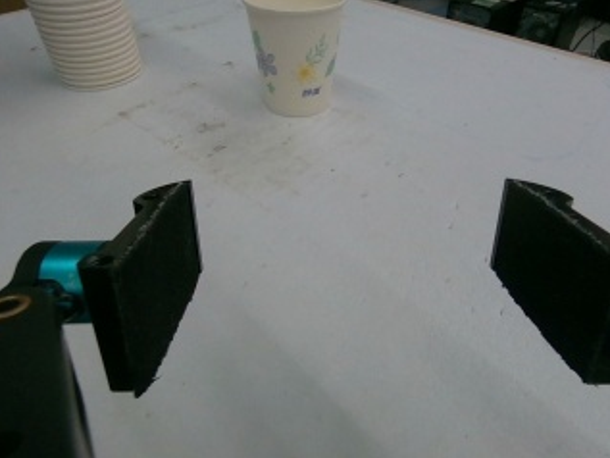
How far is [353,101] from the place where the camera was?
34.5cm

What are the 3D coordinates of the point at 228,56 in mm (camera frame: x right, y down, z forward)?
(-75, -169, 412)

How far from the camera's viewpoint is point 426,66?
0.394m

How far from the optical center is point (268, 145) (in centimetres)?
29.8

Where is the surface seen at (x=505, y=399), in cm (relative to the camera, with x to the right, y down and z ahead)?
(8.1, 6.9, 16.7)

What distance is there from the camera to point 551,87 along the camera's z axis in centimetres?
36.0

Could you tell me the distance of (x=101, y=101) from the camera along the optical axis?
1.144ft

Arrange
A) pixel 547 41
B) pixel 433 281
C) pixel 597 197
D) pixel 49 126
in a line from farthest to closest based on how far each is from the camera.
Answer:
pixel 547 41 > pixel 49 126 > pixel 597 197 > pixel 433 281

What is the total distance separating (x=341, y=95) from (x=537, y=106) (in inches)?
6.32

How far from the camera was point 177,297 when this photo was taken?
0.319 ft

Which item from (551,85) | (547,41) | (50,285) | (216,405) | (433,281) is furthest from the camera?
(547,41)

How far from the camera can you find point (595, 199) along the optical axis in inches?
10.00

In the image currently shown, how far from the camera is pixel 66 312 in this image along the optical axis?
7.8cm

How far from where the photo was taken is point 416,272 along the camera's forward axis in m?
0.214

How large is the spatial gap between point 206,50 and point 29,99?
0.165 meters

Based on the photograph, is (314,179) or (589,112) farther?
(589,112)

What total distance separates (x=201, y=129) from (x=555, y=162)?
253 mm

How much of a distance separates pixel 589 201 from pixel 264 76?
9.25 inches

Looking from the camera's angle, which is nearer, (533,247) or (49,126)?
(533,247)

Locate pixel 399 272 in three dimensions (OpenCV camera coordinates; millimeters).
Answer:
(49, 22, 215)

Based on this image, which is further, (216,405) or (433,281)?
(433,281)

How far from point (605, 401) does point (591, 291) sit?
12.7 cm

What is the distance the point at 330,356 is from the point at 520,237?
0.106 m
